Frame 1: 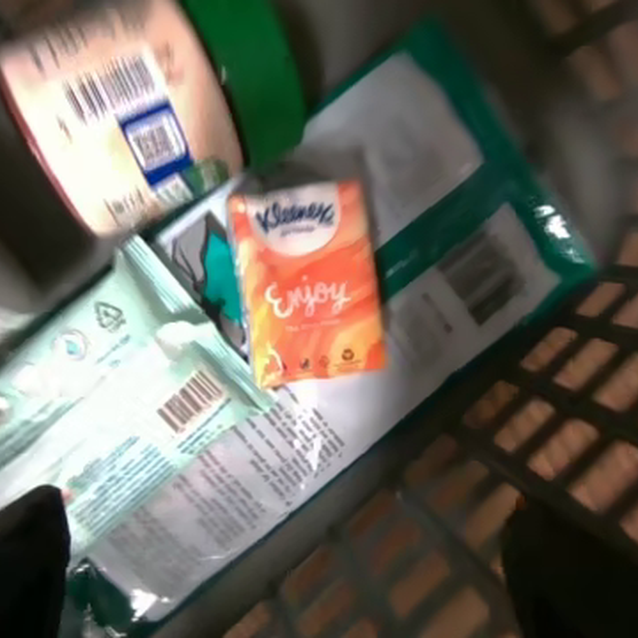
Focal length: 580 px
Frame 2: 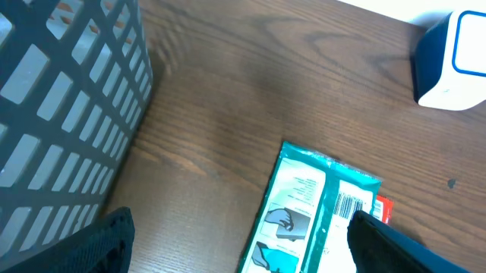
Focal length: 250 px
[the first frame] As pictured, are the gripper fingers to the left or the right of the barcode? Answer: right
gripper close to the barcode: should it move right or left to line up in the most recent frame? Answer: right
